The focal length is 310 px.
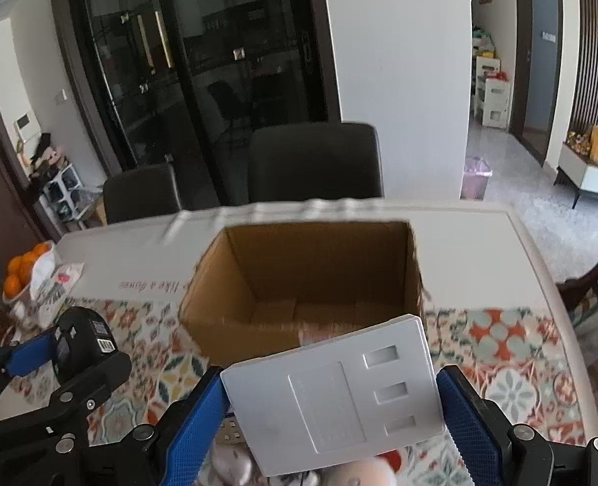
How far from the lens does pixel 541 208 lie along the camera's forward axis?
1.65 metres

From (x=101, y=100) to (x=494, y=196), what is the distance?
2726mm

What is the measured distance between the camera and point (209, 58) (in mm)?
1332

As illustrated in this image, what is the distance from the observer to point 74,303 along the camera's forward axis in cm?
59.8

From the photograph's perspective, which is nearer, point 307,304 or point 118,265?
point 307,304

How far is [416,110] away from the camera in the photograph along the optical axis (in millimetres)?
1239

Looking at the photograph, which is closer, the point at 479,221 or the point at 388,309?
the point at 388,309

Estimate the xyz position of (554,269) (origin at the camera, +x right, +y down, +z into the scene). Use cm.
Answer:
(138.2, 8.7, 123.8)

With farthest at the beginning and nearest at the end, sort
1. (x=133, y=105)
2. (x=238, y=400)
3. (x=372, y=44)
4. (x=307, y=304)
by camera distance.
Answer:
(x=133, y=105), (x=372, y=44), (x=307, y=304), (x=238, y=400)

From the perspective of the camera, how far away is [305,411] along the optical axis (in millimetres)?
95

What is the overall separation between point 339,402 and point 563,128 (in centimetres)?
274.3

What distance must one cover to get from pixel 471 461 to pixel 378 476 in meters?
0.23

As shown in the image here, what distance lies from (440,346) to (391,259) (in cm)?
13.7

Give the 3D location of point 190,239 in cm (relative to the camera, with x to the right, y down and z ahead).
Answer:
(-24.8, -1.5, 67.0)

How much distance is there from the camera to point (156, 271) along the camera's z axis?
0.61 meters

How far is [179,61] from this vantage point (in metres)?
1.34

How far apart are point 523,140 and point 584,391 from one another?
3.36 metres

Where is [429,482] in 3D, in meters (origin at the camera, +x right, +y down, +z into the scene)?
(0.134, 0.250, 0.228)

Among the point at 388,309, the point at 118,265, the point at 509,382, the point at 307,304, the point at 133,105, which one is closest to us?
the point at 509,382

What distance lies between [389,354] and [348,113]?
139.6 centimetres

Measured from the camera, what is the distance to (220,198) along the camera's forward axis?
1.91 metres

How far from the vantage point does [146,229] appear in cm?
76.4
